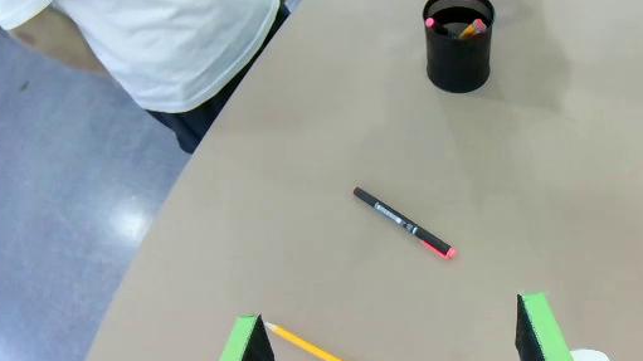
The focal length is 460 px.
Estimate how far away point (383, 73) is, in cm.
58.9
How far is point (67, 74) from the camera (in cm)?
213.4
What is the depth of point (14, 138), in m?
2.001
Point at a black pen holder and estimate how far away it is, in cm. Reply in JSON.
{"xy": [457, 67], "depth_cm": 51.9}
